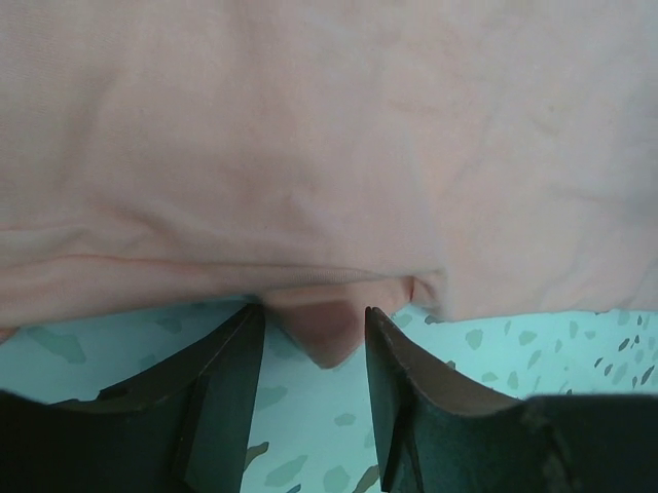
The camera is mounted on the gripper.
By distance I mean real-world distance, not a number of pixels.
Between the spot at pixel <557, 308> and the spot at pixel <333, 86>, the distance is 196 mm.
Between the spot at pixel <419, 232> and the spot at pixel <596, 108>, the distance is 132 mm.
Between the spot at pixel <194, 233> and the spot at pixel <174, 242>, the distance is 7 mm.
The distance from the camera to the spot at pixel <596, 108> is 213 mm.
